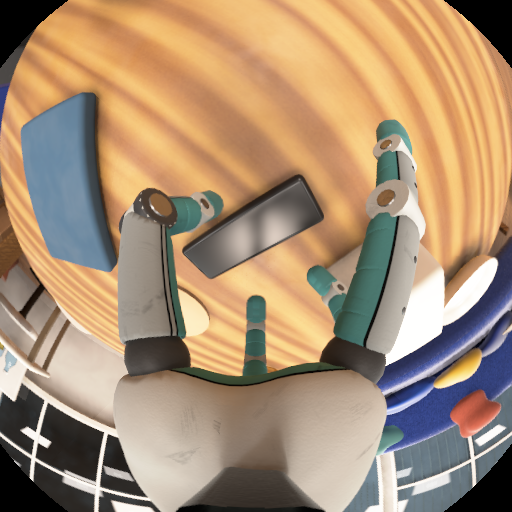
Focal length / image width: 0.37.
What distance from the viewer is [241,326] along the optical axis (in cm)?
28.3

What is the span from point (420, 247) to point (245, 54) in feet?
0.69

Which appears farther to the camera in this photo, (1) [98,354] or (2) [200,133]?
(1) [98,354]

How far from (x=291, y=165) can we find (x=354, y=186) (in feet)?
0.20

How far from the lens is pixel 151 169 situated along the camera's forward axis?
0.14 m

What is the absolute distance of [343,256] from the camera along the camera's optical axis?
19.4 cm

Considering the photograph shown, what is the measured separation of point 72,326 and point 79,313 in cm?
203.0

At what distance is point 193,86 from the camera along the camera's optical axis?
0.336ft

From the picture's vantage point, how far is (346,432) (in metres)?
0.02

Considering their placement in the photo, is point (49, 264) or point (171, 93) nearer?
point (171, 93)

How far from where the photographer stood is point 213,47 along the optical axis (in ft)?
0.27

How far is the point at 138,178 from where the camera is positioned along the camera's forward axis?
148 mm

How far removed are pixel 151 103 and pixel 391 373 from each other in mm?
1493

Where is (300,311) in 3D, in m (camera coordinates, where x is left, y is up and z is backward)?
(-0.063, -0.079, -0.258)

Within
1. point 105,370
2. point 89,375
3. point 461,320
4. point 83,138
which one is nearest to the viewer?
point 83,138

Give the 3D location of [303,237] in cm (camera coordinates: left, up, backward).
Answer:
(-4.7, 1.8, -18.6)

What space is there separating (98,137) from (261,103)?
15.9 centimetres

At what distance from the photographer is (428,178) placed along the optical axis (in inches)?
5.28

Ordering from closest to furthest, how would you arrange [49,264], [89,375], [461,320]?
[49,264] < [461,320] < [89,375]

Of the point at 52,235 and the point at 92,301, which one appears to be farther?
the point at 92,301

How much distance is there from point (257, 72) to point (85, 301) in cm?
46.4

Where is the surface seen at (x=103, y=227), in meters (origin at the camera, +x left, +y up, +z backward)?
(0.171, 0.032, -0.165)

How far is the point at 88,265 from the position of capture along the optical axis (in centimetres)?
18.2
